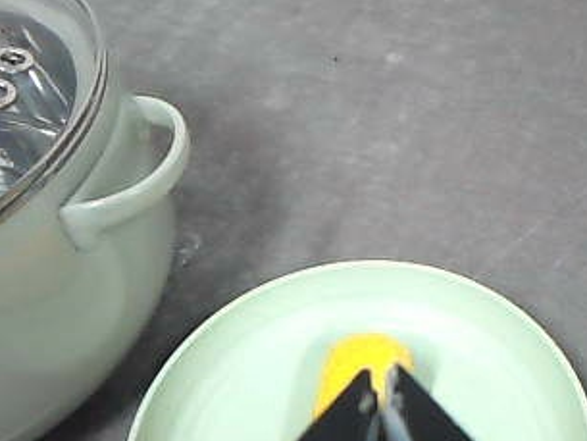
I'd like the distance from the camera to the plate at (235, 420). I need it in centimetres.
Depth: 40.6 cm.
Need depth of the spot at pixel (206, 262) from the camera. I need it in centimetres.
Looks like 48.5 cm.
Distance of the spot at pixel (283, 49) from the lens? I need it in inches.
Looks like 24.1 in.
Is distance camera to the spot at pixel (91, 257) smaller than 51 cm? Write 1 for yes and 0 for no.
1
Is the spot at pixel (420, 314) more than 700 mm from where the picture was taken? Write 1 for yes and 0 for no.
0
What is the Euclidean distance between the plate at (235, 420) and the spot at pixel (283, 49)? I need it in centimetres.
It comes to 29.7 cm.
